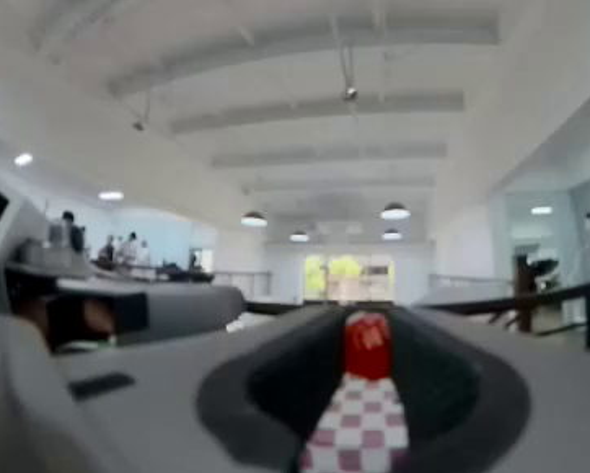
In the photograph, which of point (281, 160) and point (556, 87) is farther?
point (281, 160)

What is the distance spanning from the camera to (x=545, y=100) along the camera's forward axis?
103.8 cm

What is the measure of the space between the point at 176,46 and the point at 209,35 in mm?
513

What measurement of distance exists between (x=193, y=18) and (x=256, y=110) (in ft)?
6.245

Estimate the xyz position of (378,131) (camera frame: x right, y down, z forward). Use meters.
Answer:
(1.452, -1.883, 3.941)

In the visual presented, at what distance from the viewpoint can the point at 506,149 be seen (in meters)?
1.793

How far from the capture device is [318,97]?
3356mm

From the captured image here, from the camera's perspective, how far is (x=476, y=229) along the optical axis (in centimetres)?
339.4

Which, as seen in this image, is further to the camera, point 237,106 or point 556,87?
point 237,106

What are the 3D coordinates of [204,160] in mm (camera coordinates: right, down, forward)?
(-2231, -1741, 5825)

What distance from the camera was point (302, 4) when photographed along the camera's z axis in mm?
1813

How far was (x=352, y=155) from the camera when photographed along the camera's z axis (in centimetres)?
475.3

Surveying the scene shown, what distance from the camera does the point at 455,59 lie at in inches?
81.20

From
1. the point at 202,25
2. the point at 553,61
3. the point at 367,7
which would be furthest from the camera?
the point at 202,25

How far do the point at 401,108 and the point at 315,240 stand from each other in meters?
4.733

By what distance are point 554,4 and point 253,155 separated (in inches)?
220.02

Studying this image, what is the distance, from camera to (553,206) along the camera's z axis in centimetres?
252.8

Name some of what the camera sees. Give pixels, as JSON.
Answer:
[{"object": "strawberry", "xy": [364, 343]}]
